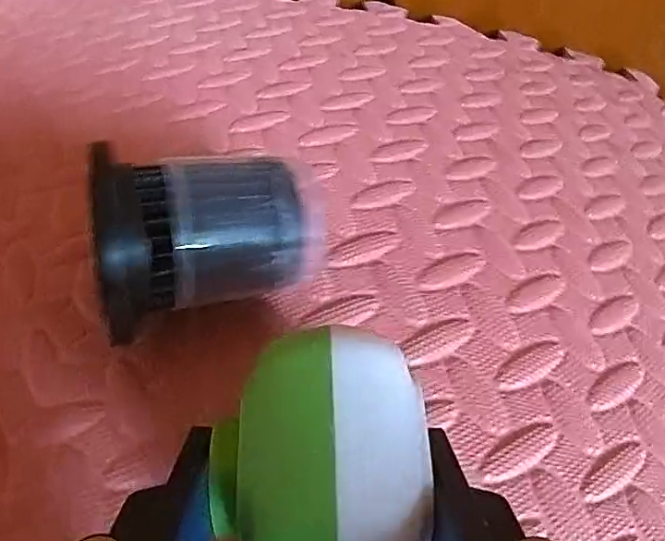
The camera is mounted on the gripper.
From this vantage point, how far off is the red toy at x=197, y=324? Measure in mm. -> No red toy visible.
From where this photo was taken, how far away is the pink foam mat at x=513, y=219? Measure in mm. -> About 216 millimeters.
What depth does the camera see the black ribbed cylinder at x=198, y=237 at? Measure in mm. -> About 142 millimeters.
